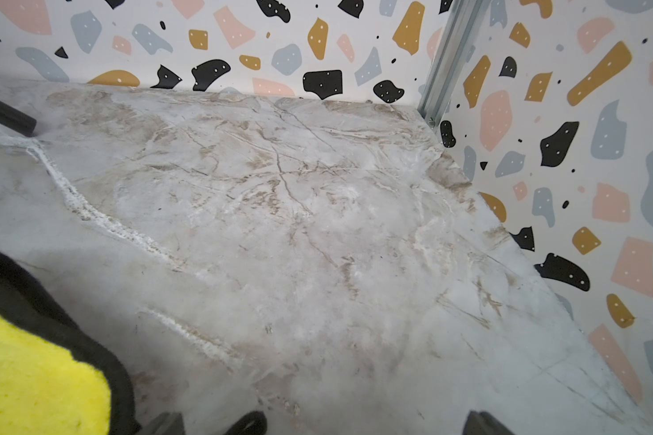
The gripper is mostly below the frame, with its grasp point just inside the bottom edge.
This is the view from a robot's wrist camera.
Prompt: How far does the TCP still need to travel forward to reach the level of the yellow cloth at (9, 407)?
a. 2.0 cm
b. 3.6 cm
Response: a

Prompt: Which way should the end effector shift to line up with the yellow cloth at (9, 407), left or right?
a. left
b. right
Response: a

